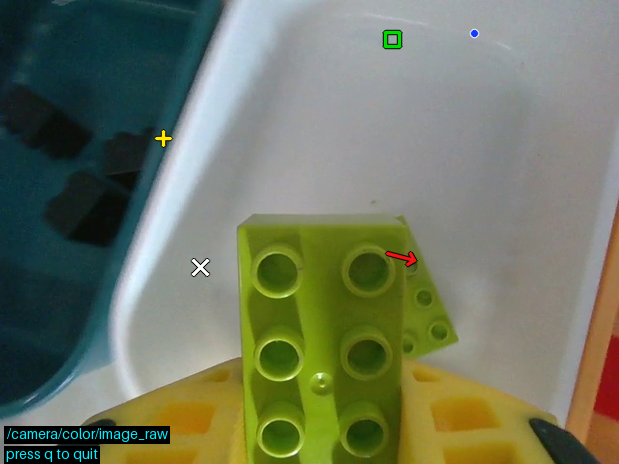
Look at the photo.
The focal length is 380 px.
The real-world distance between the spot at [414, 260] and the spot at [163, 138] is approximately 12.1 centimeters.
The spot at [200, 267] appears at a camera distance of 19.2 centimeters.
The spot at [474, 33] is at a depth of 20.6 centimeters.
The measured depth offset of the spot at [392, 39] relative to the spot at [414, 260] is 4.2 centimeters.
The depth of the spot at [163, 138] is 15.3 centimeters.
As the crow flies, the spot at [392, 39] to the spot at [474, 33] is 4.4 centimeters.
